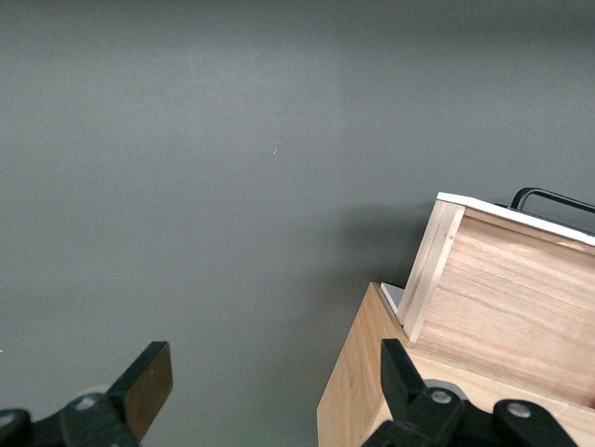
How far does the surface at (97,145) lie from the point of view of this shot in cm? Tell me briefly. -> About 54.3 cm from the camera.
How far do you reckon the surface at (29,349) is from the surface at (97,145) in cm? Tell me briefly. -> Roughly 38.2 cm in a straight line.
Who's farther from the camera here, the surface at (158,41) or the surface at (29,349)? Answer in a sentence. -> The farther one is the surface at (29,349).
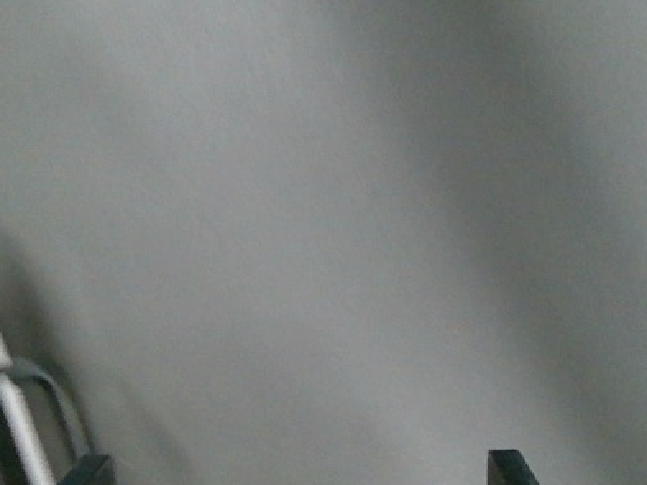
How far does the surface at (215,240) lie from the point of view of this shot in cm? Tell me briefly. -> About 39.7 cm from the camera.
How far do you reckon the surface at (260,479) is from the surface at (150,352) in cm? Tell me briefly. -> Roughly 11.0 cm in a straight line.
